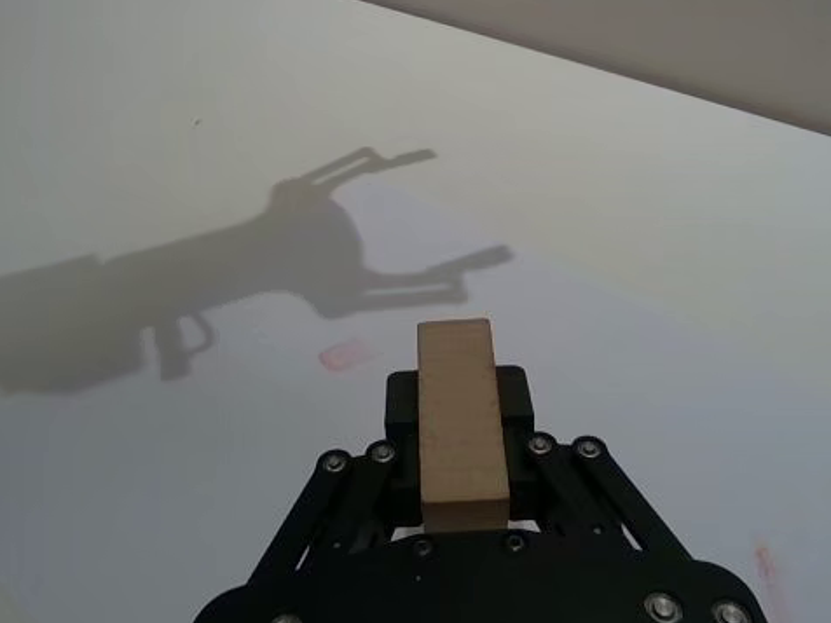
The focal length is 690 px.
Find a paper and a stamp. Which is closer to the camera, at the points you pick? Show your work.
Paper: pixel (615, 302), depth ≈ 27.8 cm
Stamp: pixel (458, 403), depth ≈ 14.9 cm
Depths: 14.9 < 27.8
Closer: stamp
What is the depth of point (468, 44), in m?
0.475
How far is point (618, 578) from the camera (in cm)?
10.1
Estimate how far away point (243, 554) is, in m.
0.198
